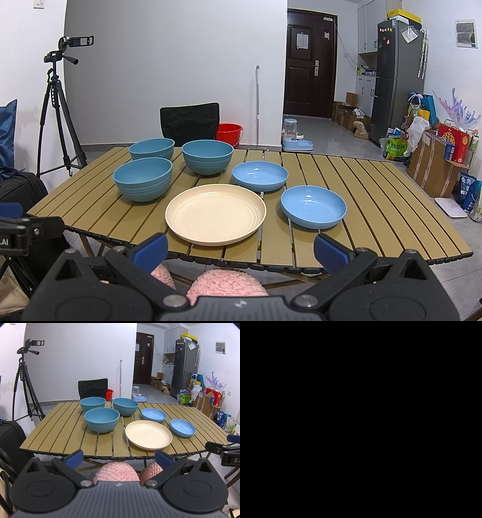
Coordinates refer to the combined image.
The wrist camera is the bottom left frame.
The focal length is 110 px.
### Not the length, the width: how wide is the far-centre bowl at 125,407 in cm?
13.0

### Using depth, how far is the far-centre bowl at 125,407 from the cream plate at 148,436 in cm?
19.3

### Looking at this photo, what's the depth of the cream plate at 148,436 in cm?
45.0

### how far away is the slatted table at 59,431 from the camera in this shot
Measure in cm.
46.4

